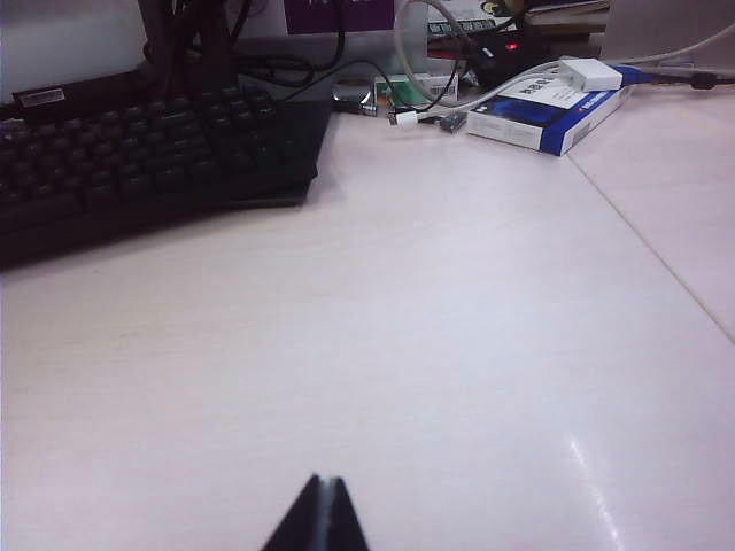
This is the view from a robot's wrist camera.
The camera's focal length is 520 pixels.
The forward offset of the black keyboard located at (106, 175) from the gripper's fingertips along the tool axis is 30 centimetres.
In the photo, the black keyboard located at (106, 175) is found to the left of the gripper.
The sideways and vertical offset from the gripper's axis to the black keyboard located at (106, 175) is 19 centimetres to the left and 4 centimetres down.
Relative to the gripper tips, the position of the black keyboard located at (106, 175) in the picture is higher.
